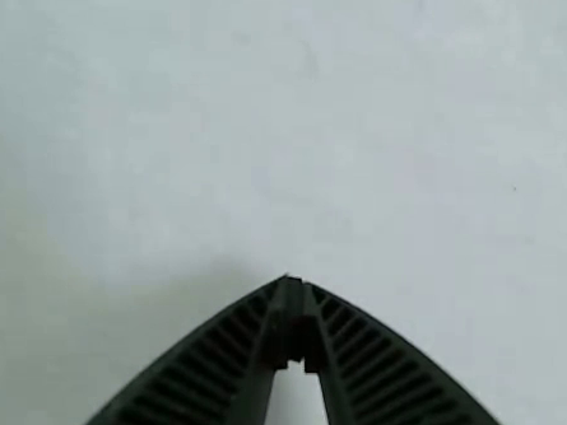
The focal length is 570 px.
Input: How far does the camera sit from pixel (468, 281), in cm? Roughly is fine. Spell it out.
Output: fourteen centimetres
Input: pixel (431, 167) further than 30 centimetres from cam
Output: no
Input: Would pixel (343, 387) be farther from the viewpoint than pixel (125, 17)?
Output: no
Input: Estimate depth: pixel (224, 52). In cm, please. Roughly is fine. Spell it out.
Output: sixteen centimetres
Input: Depth reading at pixel (176, 1), in cm? Roughly is fine. Spell it out.
Output: sixteen centimetres
Input: Compute the depth of pixel (563, 327) in camera coordinates. In cm, please. Roughly is fine. Spell it out.
Output: thirteen centimetres
Input: Let me check the distance from pixel (224, 52) to pixel (563, 327). In cm, please. Roughly is fine. Spell it out.
Output: eleven centimetres
